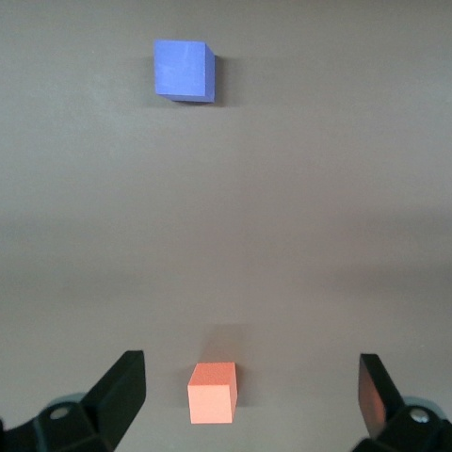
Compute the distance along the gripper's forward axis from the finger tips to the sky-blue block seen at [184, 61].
28.2 centimeters

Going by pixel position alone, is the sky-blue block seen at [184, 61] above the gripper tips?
yes

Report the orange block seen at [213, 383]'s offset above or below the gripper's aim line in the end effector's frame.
20.5 centimeters down

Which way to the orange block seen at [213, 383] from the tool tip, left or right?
left

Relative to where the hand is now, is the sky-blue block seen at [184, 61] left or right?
left

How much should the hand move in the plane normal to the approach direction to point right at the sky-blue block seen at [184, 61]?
9.6 centimeters left / 22.0 centimeters up

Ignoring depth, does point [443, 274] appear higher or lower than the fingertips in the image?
higher

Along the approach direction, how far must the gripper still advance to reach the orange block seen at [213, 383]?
33.7 centimeters

